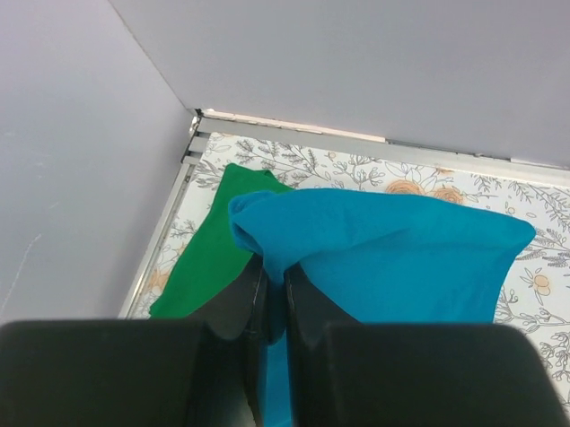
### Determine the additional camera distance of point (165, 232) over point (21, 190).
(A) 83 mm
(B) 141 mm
B

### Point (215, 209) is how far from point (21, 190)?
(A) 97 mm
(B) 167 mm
B

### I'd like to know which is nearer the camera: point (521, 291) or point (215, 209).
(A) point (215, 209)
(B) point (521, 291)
B

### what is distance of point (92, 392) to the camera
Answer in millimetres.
29 mm.

